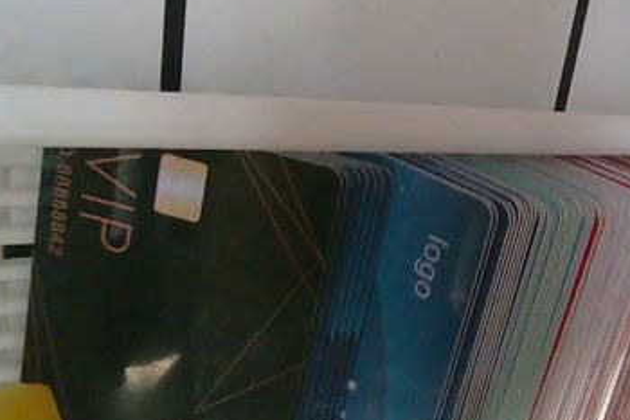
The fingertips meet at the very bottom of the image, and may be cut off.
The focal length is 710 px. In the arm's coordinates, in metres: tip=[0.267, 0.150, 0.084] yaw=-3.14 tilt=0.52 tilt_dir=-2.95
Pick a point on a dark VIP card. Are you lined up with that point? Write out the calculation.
Dark VIP card: pixel (179, 262)
Where the gripper would land: (299, 289)
Gap right in the image ~ -0.017 m
Gap up in the image ~ 0.003 m
Image right, in the arm's axes = (cos(yaw), sin(yaw)) = (cos(-3.14), sin(-3.14)) = (-1.000, -0.002)
Image up, in the arm's axes = (-sin(yaw), cos(yaw)) = (0.002, -1.000)
Move = gap right * image right + gap up * image up = -0.017 * (-1.000, -0.002) + 0.003 * (0.002, -1.000) = (0.017, -0.003) m
Goal = tip + move = (0.267, 0.150) + (0.017, -0.003) = (0.284, 0.147) m
Distance to move = sqrt(0.017**2 + (-0.003)**2) = 0.017 m
Lined up (within 0.02 m)? 0.017 < 0.02, so yes
